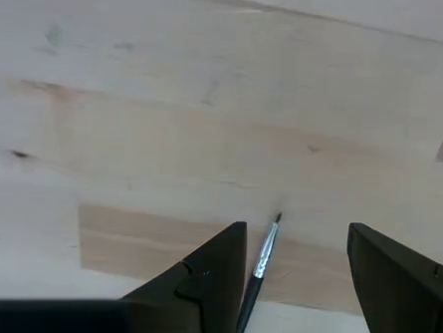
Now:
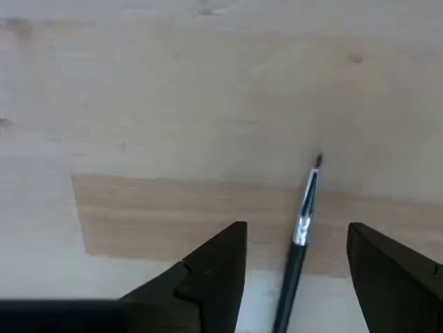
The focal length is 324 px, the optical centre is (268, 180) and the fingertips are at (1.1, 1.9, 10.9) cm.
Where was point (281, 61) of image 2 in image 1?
[258, 143]
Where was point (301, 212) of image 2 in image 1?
[262, 252]
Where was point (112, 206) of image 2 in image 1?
[110, 231]
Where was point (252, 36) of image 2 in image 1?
[238, 123]
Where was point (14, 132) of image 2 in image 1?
[35, 166]
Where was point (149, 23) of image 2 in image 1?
[162, 103]
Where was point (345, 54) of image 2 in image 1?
[306, 145]
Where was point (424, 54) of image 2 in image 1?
[362, 153]
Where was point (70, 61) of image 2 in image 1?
[93, 121]
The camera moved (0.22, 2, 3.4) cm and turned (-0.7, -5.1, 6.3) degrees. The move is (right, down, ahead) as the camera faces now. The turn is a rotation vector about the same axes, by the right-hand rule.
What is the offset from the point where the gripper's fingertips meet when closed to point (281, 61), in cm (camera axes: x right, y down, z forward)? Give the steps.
Match in image 1: (258, 143)
Lens distortion: small
Corrected for the turn = (258, 143) rotated by (0.7, 5.1, -6.3) degrees = (283, 139)
Disparity in y = 139 − 61 = 78 px
Pixels from centre = 139 − 180 = -41 px
Depth = (focal length × move down − pixels from centre × move ahead) ÷ disparity = (324 × 2 − (-41) × 3.4) ÷ 78 = (648 − (-139.4)) ÷ 78 = 787.4 ÷ 78 = 10.1 cm
Right of the camera = (x − centre x) × depth ÷ focal length = (281 − 268) × 10.1 ÷ 324 = 0.4 cm
Down from the camera = (y − centre y) × depth ÷ focal length = (61 − 180) × 10.1 ÷ 324 = -3.7 cm
From the fingertips = (right, down, depth) − fingertips = (0.4, -3.7, 10.1) − (1.1, 1.9, 10.9) = (-0.7, -5.6, -0.8) cm
Would the fingertips close on that exact spot? no
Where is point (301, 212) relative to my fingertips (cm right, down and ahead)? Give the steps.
Match in image 1: (262, 252)
Lens distortion: small
Corrected for the turn = (262, 252) rotated by (0.7, 5.1, -6.3) degrees = (299, 247)
Disparity in y = 247 − 212 = 35 px
Pixels from centre = 247 − 180 = 67 px
Depth = (focal length × move down − pixels from centre × move ahead) ÷ disparity = (324 × 2 − 67 × 3.4) ÷ 35 = (648 − 227.8) ÷ 35 = 420.2 ÷ 35 = 12.0 cm
Right of the camera = (x − centre x) × depth ÷ focal length = (301 − 268) × 12.0 ÷ 324 = 1.2 cm
Down from the camera = (y − centre y) × depth ÷ focal length = (212 − 180) × 12.0 ÷ 324 = 1.2 cm
From the fingertips = (right, down, depth) − fingertips = (1.2, 1.2, 12.0) − (1.1, 1.9, 10.9) = (0.1, -0.7, 1.1) cm
Would the fingertips close on that exact spot? maybe
